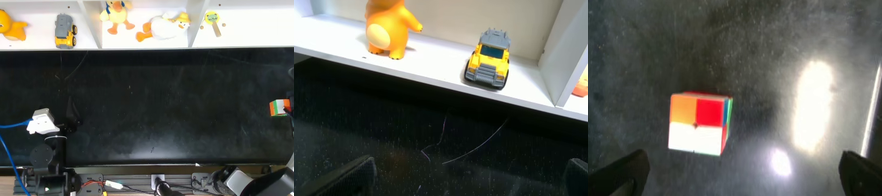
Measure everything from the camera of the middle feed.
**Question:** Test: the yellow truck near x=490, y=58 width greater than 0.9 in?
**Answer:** yes

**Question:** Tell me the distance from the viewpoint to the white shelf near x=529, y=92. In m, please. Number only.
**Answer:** 0.316

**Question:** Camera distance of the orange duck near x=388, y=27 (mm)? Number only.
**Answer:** 292

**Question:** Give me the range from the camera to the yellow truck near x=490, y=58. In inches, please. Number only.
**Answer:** 10.9

